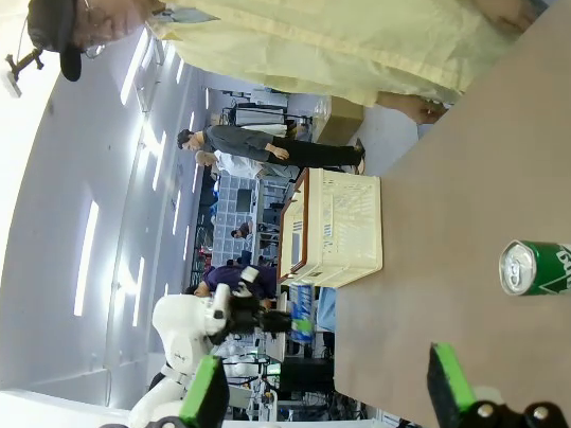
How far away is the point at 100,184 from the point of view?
3.23 m

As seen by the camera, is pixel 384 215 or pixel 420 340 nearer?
pixel 420 340

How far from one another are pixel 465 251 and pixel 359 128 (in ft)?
9.57

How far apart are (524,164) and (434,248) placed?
11.81 inches

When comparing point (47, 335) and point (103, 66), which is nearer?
point (47, 335)

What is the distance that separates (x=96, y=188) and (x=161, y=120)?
2.03 meters

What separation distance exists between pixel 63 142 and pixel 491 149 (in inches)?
105.42

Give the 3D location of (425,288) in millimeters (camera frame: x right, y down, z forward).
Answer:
(291, 153, 756)

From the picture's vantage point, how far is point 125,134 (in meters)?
3.79

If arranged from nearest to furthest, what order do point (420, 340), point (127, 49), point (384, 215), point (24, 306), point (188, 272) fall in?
point (420, 340), point (384, 215), point (24, 306), point (127, 49), point (188, 272)

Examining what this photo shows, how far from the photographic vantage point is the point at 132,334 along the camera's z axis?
4250mm

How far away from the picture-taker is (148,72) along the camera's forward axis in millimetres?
4209

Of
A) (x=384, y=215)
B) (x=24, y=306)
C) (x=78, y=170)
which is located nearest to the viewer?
(x=384, y=215)

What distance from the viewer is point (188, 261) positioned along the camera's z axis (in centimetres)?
522.8

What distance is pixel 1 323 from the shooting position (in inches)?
65.79

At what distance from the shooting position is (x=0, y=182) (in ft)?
6.07

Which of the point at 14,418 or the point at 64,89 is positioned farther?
the point at 64,89

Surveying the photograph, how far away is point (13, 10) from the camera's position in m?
2.10

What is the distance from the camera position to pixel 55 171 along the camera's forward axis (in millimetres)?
2339

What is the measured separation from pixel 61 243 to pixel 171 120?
3047 mm

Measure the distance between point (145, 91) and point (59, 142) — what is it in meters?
2.10

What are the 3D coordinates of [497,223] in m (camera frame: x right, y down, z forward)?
(0.327, 0.010, 0.535)

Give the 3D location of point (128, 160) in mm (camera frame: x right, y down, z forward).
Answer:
(-1739, -611, 4027)
